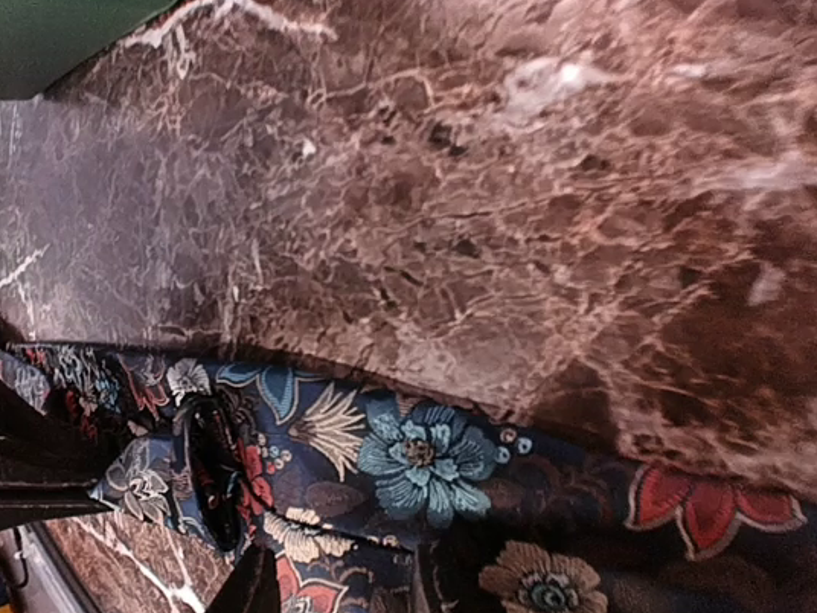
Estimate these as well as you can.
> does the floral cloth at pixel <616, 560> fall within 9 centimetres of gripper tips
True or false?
true
